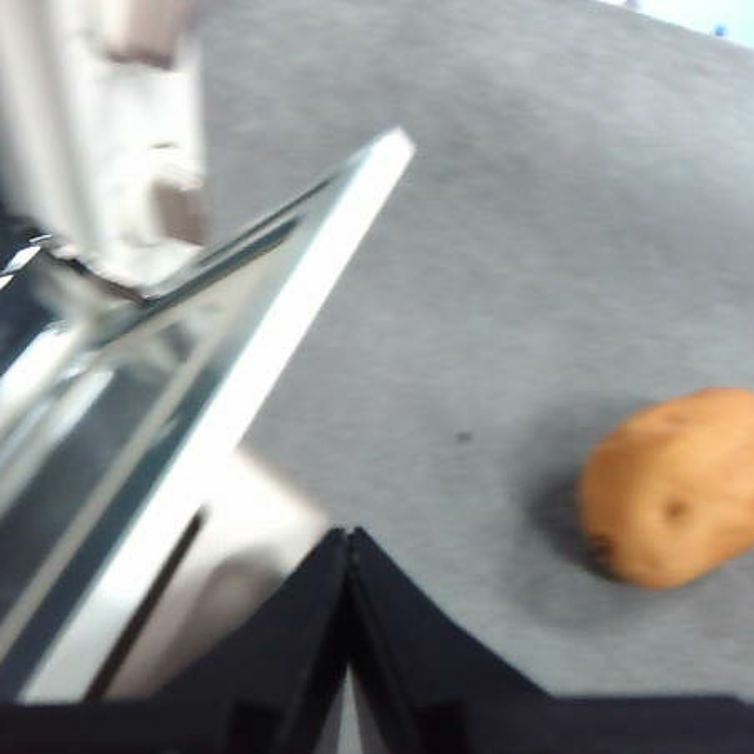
Forward gap along the approach axis between gripper tips and the potato in centimeters? Reply in plain English.
Answer: About 12.9 centimeters, forward only.
Can you see if the potato is left of the fingertips? Write 1 for yes and 0 for no.
Answer: 0
